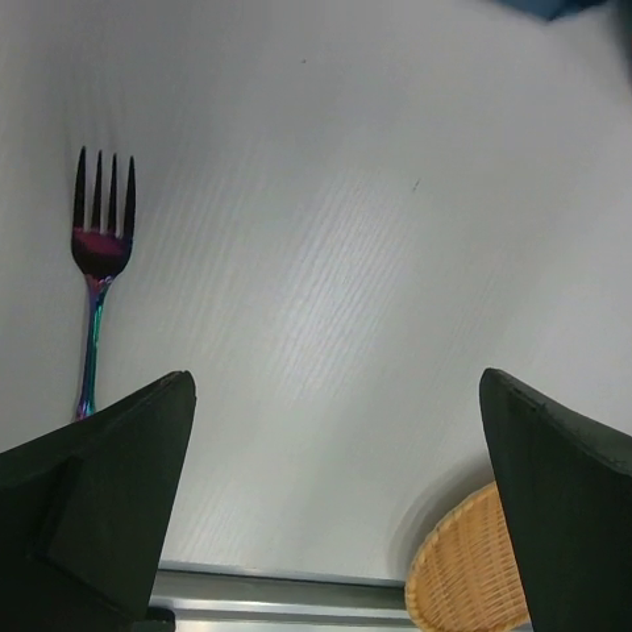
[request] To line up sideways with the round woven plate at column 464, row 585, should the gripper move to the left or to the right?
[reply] right
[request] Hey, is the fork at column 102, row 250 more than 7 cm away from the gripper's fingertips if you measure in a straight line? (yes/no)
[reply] Yes.
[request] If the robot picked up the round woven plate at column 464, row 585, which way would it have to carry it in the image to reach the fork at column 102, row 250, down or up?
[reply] up
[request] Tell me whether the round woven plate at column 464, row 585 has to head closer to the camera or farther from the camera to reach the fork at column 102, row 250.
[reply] closer
